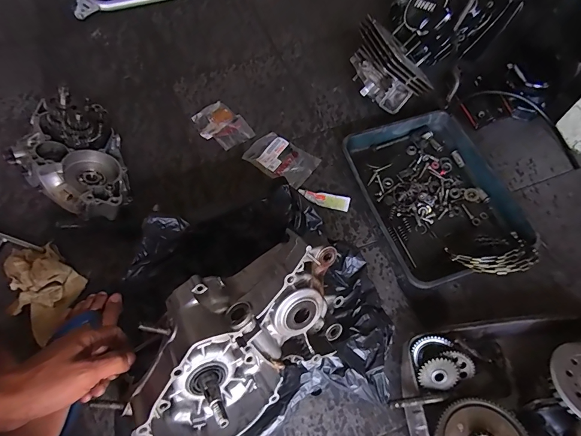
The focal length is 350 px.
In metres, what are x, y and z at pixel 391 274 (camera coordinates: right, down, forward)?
(0.192, 0.107, 0.655)

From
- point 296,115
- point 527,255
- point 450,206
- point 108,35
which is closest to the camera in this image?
point 527,255

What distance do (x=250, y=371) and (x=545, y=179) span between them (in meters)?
0.728

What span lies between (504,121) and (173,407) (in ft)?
2.866

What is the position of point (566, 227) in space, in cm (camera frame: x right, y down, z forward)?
(55.3, 1.9, 69.1)

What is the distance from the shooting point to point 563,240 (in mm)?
676

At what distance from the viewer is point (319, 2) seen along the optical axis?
3.359 ft

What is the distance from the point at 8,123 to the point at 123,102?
27.5 cm

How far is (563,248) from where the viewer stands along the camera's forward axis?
667 mm

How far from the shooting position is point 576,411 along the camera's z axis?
472 millimetres

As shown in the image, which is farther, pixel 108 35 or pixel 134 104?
pixel 108 35

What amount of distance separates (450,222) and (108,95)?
2.750 feet

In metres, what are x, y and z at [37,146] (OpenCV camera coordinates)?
(-0.467, -0.132, 0.638)

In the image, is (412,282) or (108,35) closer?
(412,282)

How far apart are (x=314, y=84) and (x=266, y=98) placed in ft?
0.408

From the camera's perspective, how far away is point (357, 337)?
0.457m

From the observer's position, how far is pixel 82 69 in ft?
3.179

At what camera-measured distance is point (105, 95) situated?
2.783 ft

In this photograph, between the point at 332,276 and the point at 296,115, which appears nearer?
the point at 332,276

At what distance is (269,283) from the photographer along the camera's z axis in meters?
0.354

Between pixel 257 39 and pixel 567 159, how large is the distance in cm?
81.0

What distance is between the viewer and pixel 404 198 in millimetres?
708

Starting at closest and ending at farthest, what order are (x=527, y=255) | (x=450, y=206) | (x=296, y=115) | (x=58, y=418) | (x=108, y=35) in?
(x=58, y=418) < (x=527, y=255) < (x=450, y=206) < (x=296, y=115) < (x=108, y=35)
